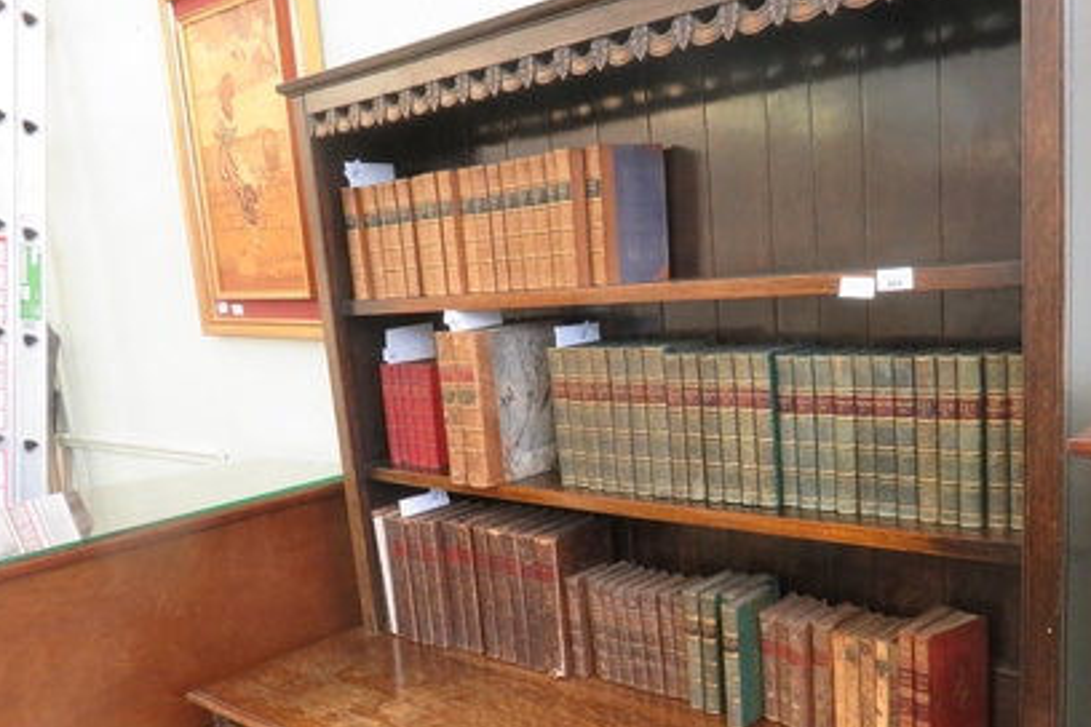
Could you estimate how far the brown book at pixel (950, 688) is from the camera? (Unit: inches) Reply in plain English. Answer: In camera coordinates, the brown book at pixel (950, 688) has a depth of 62.4in.
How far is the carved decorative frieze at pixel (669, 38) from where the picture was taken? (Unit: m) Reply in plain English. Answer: The distance from the camera to the carved decorative frieze at pixel (669, 38) is 1.523m.
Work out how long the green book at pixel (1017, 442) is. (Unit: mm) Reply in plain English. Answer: The overall length of the green book at pixel (1017, 442) works out to 191mm.
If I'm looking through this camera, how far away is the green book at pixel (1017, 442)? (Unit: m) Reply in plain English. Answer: From the viewpoint of this photo, the green book at pixel (1017, 442) is 1.466m away.
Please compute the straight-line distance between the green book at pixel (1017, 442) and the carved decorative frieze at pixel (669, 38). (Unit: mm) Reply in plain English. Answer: Between the green book at pixel (1017, 442) and the carved decorative frieze at pixel (669, 38), the distance is 565mm.
